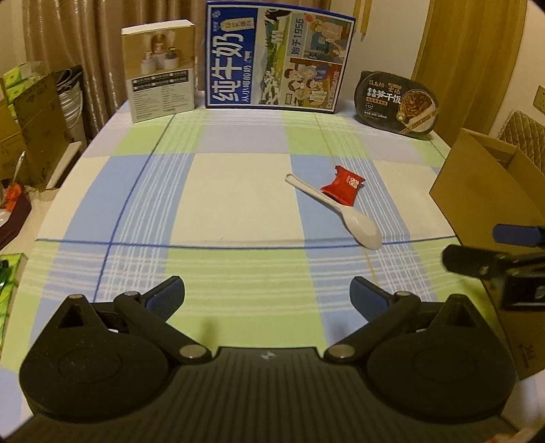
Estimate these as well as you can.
i need the depth for the red snack packet at 343,185
Measure in cm. Return JSON. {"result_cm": 31.4}
For the log: distance between pixel 261,105 and pixel 243,110 in cm? Return JSON. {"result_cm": 4.0}
Guess how far the white spoon at 344,212 is from the lens. Measure in cm. Return JSON. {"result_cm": 28.6}
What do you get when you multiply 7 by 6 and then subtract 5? The result is 37.
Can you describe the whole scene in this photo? A pale tabletop holds a white spoon with a dark handle section lying next to a small red packet. Boxes and an oval dark package stand along the far edge, with a cardboard box on the right. Black gripper parts fill the bottom of the view, and curtains hang in the background.
Can you estimate how far the white spoon at 344,212 is from the red snack packet at 343,185 in cm? Return JSON. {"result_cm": 4.6}
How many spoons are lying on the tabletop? There is one spoon on the tabletop.
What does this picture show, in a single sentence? It shows a gripper's view of a light-coloured table with a spoon and a small red packet on it, and several boxes around the edges.
